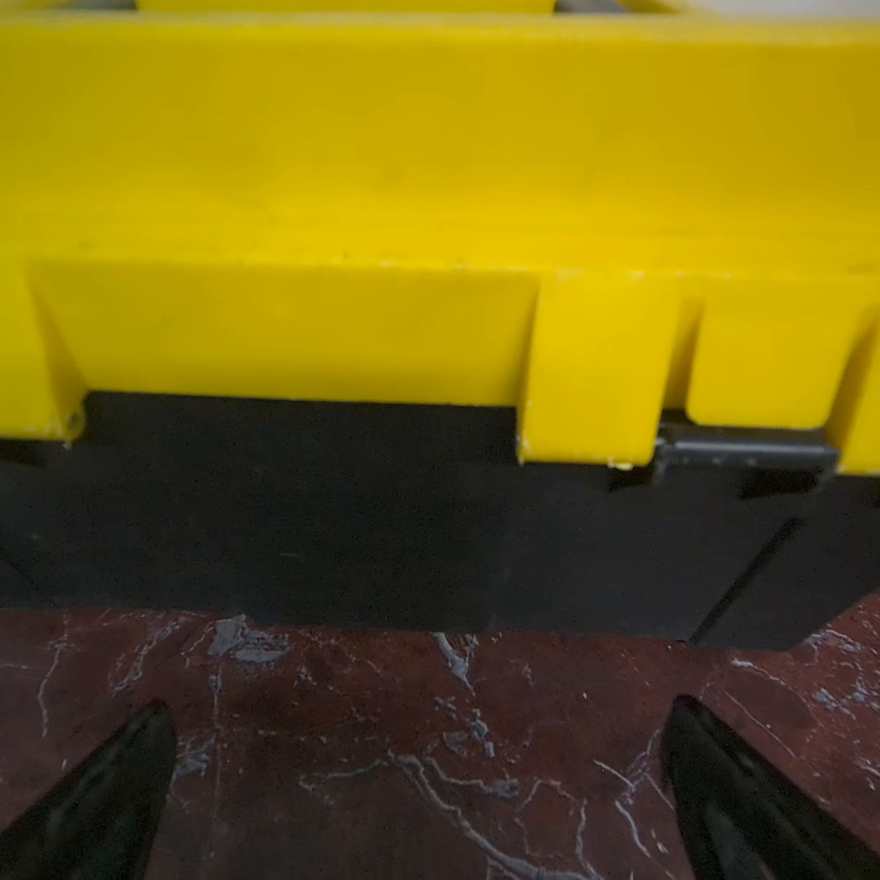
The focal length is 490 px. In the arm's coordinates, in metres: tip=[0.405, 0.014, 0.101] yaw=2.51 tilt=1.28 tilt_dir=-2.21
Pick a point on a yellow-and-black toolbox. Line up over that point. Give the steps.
Yellow-and-black toolbox: at (400, 191)
Going straight down, the gripper lands at: (410, 825)
Offset right in the image ≈ -0.004 m
Offset up in the image ≈ 0.043 m
Image right, in the arm's axes = (cos(yaw), sin(yaw)) = (cos(2.51), sin(2.51)) = (-0.807, 0.590)
Image up, in the arm's axes = (-sin(yaw), cos(yaw)) = (-0.590, -0.807)
Move = offset right × image right + offset up × image up = -0.004 × (-0.807, 0.590) + 0.043 × (-0.590, -0.807) = (-0.022, -0.037) m
New position = tip + move = (0.405, 0.014) + (-0.022, -0.037) = (0.383, -0.023) m
Distance to move = √((-0.022)² + (-0.037)²) = 0.043 m
Already lined up (within 0.02 m)? 0.043 ≥ 0.02, so no
